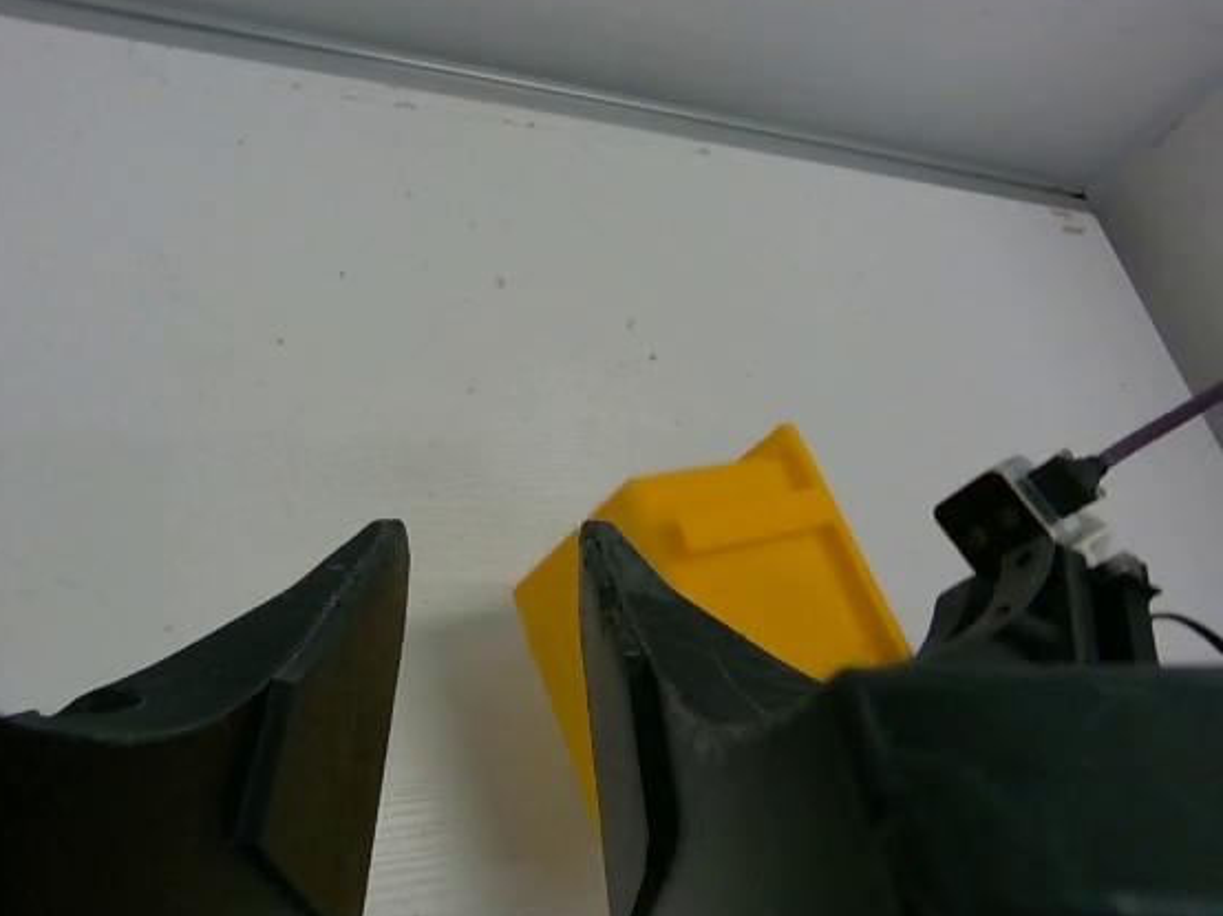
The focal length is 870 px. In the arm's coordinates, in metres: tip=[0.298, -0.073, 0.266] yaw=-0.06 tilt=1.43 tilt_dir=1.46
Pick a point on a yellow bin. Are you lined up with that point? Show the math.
Yellow bin: at (749, 539)
Going straight down, the gripper lands at: (310, 782)
Gap right in the picture ≈ 0.107 m
Gap up in the picture ≈ 0.049 m
Picture right, in the arm's axes = (cos(yaw), sin(yaw)) = (cos(-0.06), sin(-0.06)) = (0.998, -0.060)
Picture up, in the arm's axes = (-sin(yaw), cos(yaw)) = (0.060, 0.998)
Move = gap right × picture right + gap up × picture up = 0.107 × (0.998, -0.060) + 0.049 × (0.060, 0.998) = (0.110, 0.042) m
Target = tip + move = (0.298, -0.073) + (0.110, 0.042) = (0.408, -0.031) m
Distance to move = √(0.110² + 0.042²) = 0.118 m
Lined up (within 0.02 m)? 0.118 ≥ 0.02, so no
